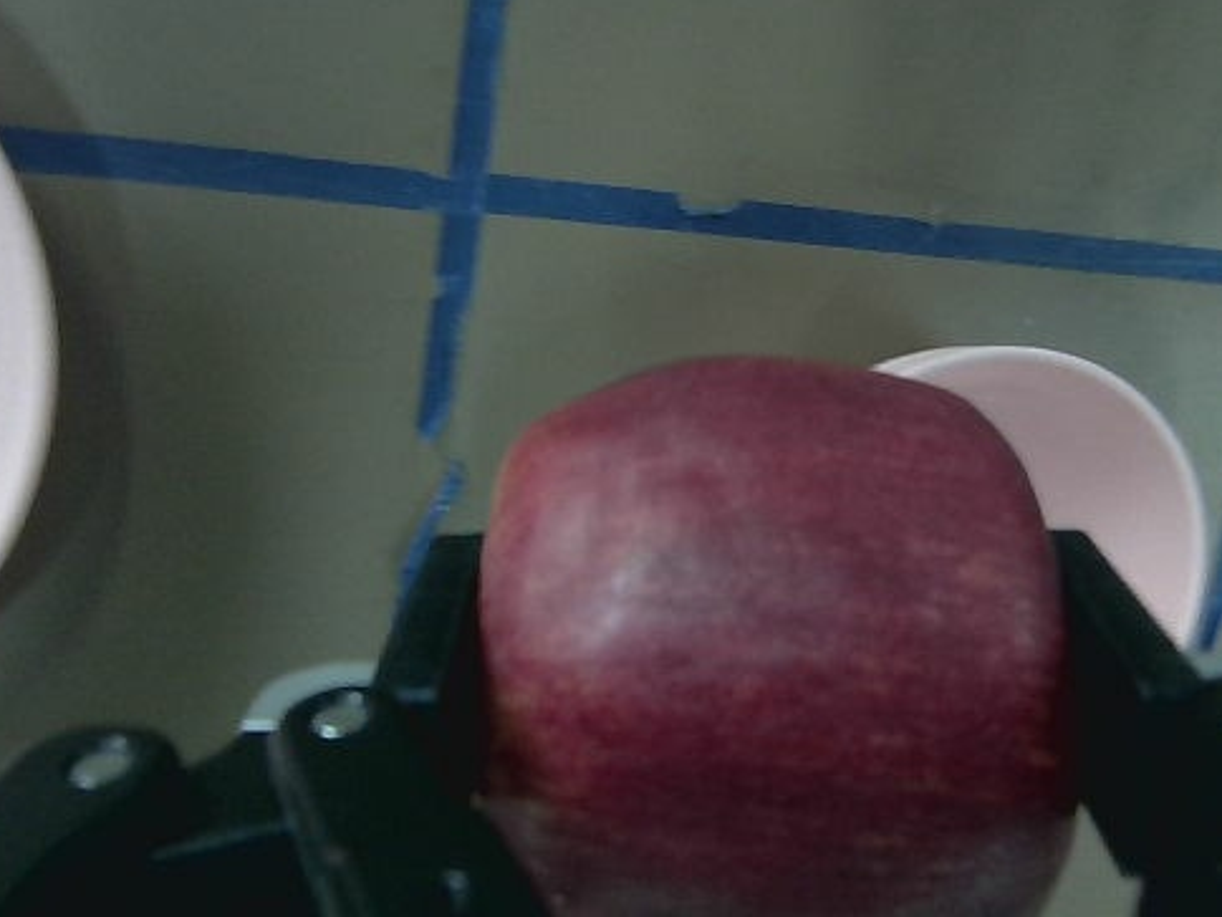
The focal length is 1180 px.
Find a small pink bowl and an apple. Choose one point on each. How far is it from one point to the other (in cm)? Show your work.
Small pink bowl: pixel (1102, 455), depth ≈ 30.6 cm
Apple: pixel (771, 587), depth ≈ 12.2 cm
Gap in the image plane ≈ 10.1 cm
Depth gap = 30.6 - 12.2 = 18.4 cm
Distance = √(gap in the image plane² + depth gap²) = √(10.1² + 18.4²) = 21.0 cm
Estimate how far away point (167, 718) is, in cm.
29.8
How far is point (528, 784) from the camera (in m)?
0.123
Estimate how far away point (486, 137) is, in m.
0.292
